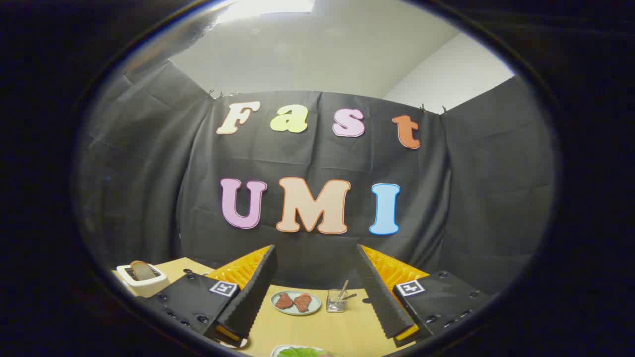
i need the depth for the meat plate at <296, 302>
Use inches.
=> 19.6 in
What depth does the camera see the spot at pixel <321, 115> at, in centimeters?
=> 94.1 cm
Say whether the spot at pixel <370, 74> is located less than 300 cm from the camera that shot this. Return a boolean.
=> true
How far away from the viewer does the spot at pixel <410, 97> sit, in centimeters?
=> 138.9 cm
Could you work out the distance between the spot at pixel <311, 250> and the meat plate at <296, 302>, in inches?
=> 13.5 in
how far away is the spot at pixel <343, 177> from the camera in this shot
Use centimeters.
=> 87.0 cm
